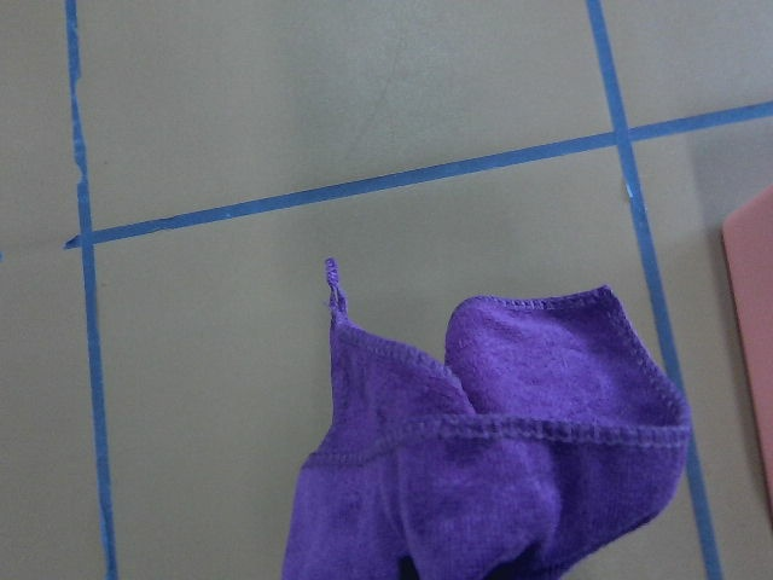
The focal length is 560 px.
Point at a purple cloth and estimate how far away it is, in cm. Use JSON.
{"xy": [500, 462], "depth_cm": 16.8}
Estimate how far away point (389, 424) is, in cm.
19.1
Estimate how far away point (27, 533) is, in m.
0.41
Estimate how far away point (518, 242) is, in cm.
39.2
